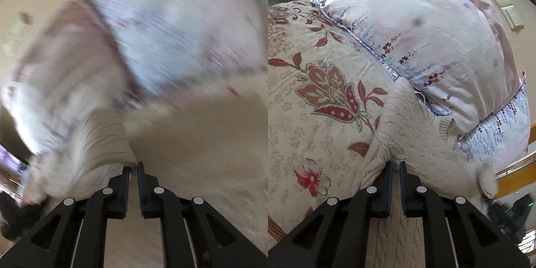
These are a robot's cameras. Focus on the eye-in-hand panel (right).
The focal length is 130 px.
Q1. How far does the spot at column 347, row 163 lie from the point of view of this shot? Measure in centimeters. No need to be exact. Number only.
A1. 9

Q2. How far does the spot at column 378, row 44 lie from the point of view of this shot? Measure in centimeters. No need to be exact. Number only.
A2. 18

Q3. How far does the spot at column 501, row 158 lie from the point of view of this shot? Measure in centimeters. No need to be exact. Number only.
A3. 42

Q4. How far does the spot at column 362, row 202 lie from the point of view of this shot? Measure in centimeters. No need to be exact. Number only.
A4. 6

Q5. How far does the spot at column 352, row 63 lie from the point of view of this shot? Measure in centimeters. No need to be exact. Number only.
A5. 15

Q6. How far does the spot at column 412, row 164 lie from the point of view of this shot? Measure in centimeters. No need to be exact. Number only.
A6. 15

